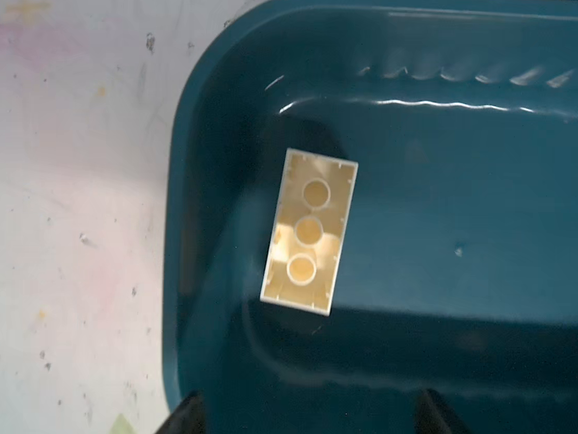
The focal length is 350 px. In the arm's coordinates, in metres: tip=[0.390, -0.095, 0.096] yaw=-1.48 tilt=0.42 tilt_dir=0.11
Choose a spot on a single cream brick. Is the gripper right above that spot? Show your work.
Single cream brick: pixel (309, 238)
Going straight down, the gripper lands at: (307, 302)
Offset right in the image ≈ 0.001 m
Offset up in the image ≈ 0.033 m
Image right, in the arm's axes = (cos(yaw), sin(yaw)) = (cos(-1.48), sin(-1.48)) = (0.091, -0.996)
Image up, in the arm's axes = (-sin(yaw), cos(yaw)) = (0.996, 0.091)
Move = offset right · image right + offset up · image up = 0.001 · (0.091, -0.996) + 0.033 · (0.996, 0.091) = (0.033, 0.002) m
New position = tip + move = (0.390, -0.095) + (0.033, 0.002) = (0.423, -0.093) m
Length of the move = √(0.033² + 0.002²) = 0.033 m
Lined up (within 0.02 m)? 0.033 ≥ 0.02, so no
